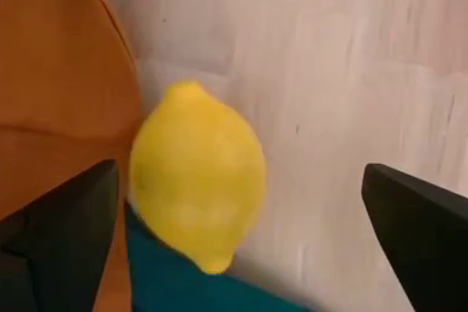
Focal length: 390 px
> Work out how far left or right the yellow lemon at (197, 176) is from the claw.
It's 12 millimetres left.
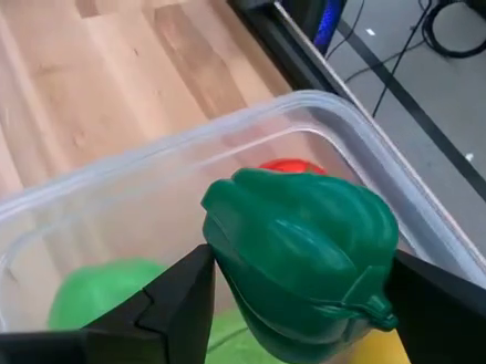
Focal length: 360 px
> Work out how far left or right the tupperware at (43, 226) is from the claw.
It's 93 millimetres left.
